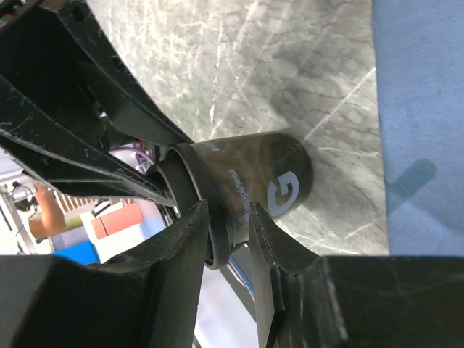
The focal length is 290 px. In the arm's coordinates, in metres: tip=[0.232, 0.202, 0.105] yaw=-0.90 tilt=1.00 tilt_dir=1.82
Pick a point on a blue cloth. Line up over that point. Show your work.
Blue cloth: pixel (417, 32)
Spot straight below the gripper: (342, 159)
Error right in the picture: about 0.032 m
Error up in the picture: about 0.082 m
Picture right, in the arm's axes = (cos(yaw), sin(yaw)) = (cos(-0.90), sin(-0.90)) = (0.622, -0.783)
Picture up, in the arm's axes = (-sin(yaw), cos(yaw)) = (0.783, 0.622)
Move = error right * picture right + error up * picture up = 0.032 * (0.622, -0.783) + 0.082 * (0.783, 0.622) = (0.084, 0.026) m
Goal = tip + move = (0.232, 0.202) + (0.084, 0.026) = (0.316, 0.228) m
Distance to move = sqrt(0.084^2 + 0.026^2) = 0.088 m
Lined up already (within 0.02 m)? 0.088 >= 0.02, so no
